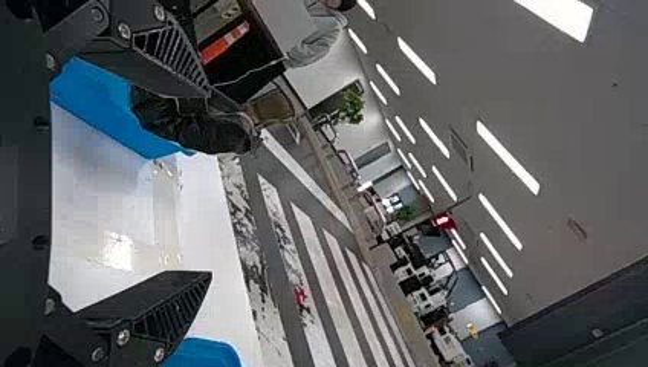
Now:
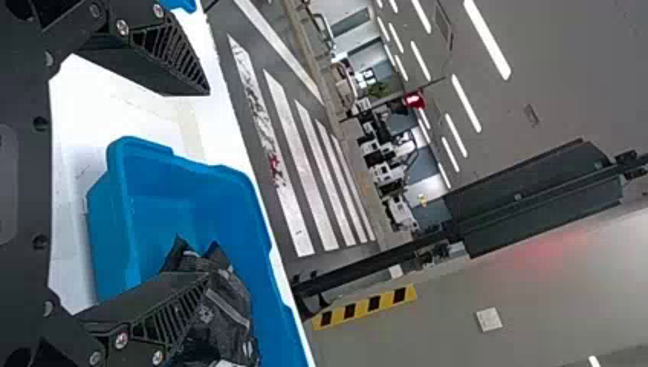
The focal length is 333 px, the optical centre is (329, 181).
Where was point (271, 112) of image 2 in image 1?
[298, 244]
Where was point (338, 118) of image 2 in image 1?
[368, 245]
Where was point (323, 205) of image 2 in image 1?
[358, 345]
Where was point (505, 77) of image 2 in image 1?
[534, 192]
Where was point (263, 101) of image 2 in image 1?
[290, 234]
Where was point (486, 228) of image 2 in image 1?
out of view
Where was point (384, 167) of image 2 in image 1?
[422, 294]
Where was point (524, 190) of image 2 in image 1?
[602, 325]
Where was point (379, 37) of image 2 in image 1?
[401, 165]
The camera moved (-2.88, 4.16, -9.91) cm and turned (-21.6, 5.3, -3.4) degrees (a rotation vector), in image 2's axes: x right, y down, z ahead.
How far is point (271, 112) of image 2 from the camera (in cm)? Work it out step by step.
In image 1: (298, 244)
Lens distortion: small
With the camera's turn undone = (298, 244) rotated by (21.6, -5.3, 3.4) degrees = (266, 114)
Parallax in x = 266 - 271 = -5 px, too small to triangulate
Depth ≈ 355.7 cm
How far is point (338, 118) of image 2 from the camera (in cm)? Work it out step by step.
In image 1: (368, 245)
Lens distortion: small
With the camera's turn undone = (368, 245) rotated by (21.6, -5.3, 3.4) degrees = (337, 119)
Parallax in x = 337 - 338 = -1 px, too small to triangulate
Depth ≈ 740.0 cm
